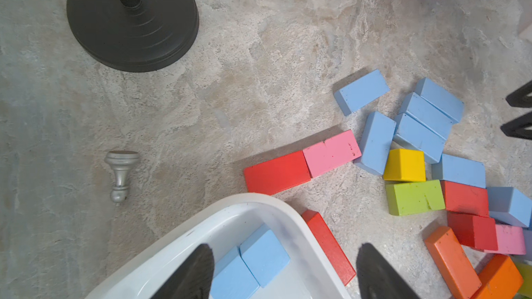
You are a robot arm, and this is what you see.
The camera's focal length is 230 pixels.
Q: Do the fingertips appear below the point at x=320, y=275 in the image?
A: no
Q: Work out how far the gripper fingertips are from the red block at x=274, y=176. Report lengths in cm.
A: 11.8 centimetres
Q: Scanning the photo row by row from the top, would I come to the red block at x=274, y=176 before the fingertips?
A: yes
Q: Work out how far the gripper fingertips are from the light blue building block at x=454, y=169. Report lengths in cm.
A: 25.4 centimetres
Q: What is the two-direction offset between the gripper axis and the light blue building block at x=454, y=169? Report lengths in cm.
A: 19.1 centimetres right / 7.7 centimetres down
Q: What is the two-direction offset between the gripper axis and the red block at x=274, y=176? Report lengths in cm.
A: 1.2 centimetres left / 5.1 centimetres down
